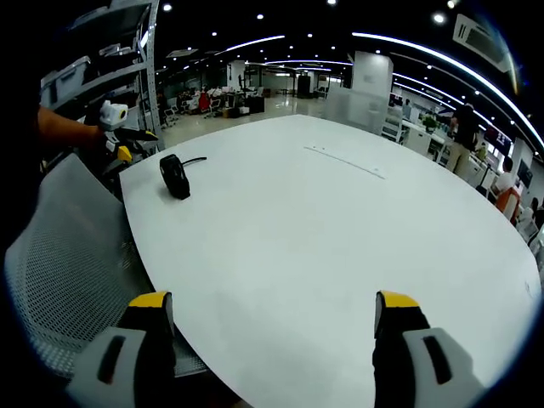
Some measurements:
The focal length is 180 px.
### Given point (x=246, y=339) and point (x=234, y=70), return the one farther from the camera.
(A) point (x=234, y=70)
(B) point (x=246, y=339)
(A)

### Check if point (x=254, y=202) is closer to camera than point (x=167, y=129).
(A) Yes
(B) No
(A)

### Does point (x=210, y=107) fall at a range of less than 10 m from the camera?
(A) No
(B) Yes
(B)

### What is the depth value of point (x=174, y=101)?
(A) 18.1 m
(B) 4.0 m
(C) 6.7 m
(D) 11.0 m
(B)

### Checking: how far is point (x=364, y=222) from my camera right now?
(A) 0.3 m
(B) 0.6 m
(A)

